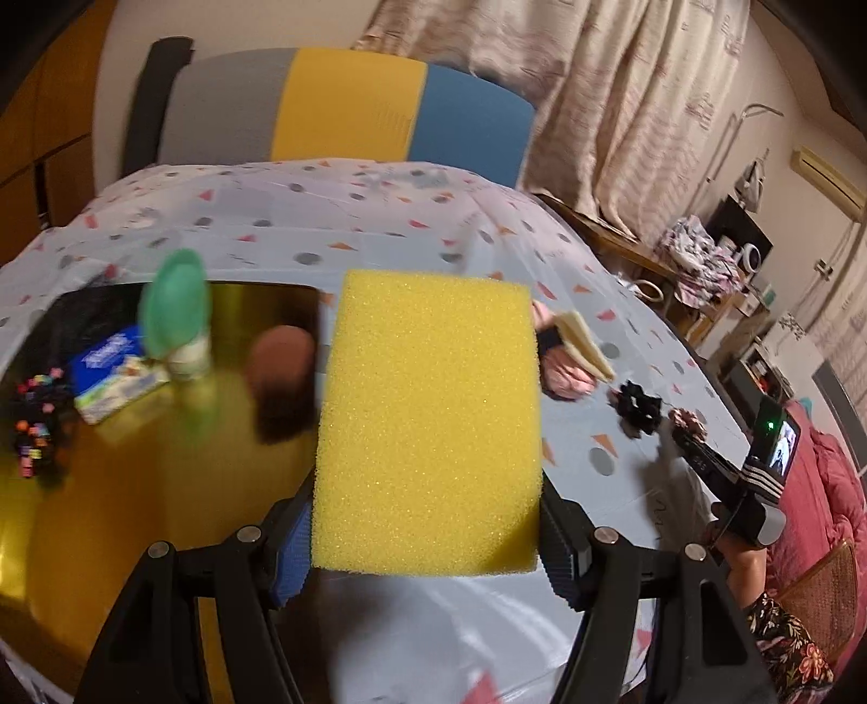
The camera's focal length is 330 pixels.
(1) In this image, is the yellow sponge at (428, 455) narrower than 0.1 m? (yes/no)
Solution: yes
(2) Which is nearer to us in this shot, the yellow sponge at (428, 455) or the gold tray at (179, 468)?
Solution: the yellow sponge
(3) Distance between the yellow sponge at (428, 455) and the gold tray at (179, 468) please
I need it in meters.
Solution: 0.171 m
